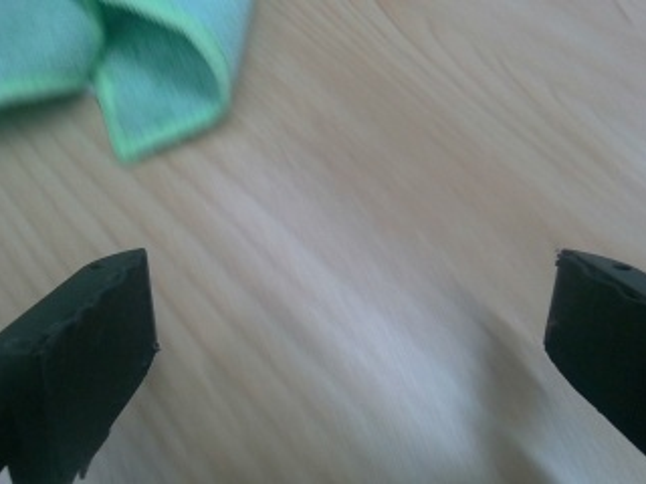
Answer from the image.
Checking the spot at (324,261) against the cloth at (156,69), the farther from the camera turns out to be the cloth at (156,69).
